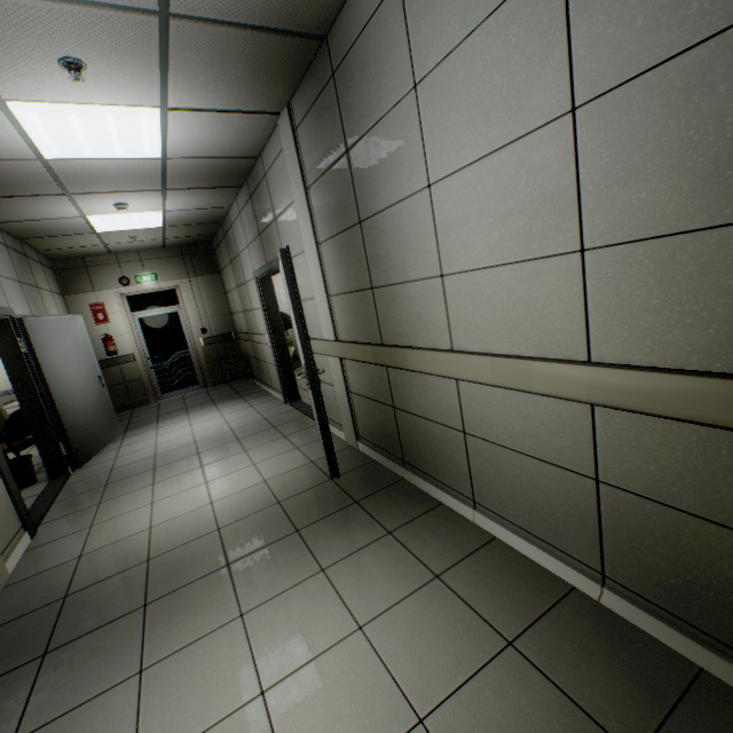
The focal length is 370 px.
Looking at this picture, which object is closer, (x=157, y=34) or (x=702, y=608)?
(x=702, y=608)

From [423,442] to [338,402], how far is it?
146 centimetres

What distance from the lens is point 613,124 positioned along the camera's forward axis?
3.97 feet

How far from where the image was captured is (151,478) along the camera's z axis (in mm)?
4172

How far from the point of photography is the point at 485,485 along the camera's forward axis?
2.27m

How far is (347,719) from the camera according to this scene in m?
1.46

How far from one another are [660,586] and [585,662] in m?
0.43

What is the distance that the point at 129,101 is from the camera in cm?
273

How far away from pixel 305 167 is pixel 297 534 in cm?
306

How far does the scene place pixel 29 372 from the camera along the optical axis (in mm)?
4469

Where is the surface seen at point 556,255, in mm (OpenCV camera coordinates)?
(774, -451, 1497)

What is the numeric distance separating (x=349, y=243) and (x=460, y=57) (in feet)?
4.81

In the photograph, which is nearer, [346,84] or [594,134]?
[594,134]

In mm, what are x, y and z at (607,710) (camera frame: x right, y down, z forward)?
(876, 1250, 1331)

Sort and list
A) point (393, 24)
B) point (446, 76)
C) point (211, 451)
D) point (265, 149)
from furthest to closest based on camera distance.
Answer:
point (211, 451), point (265, 149), point (393, 24), point (446, 76)

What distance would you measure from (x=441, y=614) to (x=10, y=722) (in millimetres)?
2078

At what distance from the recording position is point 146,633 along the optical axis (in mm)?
2055

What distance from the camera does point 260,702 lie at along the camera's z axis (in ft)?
5.20

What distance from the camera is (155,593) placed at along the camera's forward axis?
2.35 metres

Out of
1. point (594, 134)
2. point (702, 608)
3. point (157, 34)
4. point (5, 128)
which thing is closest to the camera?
point (594, 134)

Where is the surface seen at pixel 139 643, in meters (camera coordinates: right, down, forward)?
(-1.24, 1.51, 2.00)

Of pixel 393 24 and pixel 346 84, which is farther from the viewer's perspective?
pixel 346 84

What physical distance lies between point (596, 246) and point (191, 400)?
8022mm
